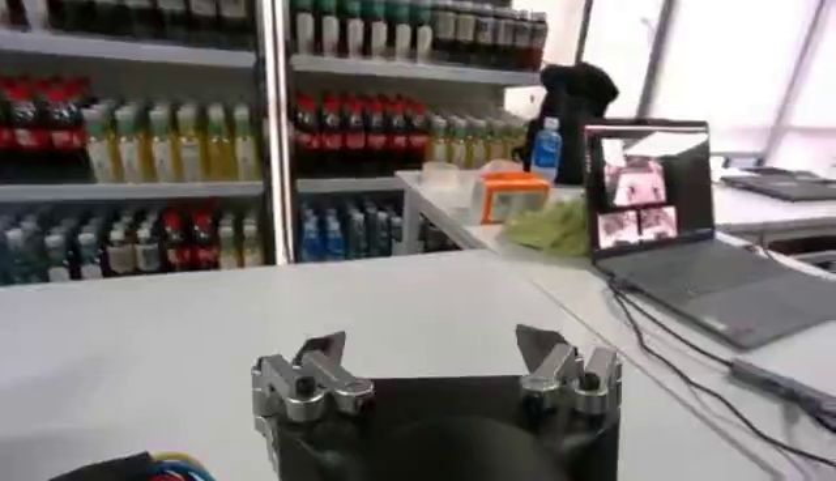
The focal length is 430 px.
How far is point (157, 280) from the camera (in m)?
0.57
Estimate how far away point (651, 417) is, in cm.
41.2
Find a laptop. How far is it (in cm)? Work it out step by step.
Location: (753, 301)
Edges: (593, 124), (770, 341)
Apparent size = √((770 - 593)² + (341 - 124)²) = 280 px
Real size ≈ 40.9 cm
Depth = focal length × real size / apparent size = 430 × 40.9 / 280 = 62.8 cm
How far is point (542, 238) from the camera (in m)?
0.78
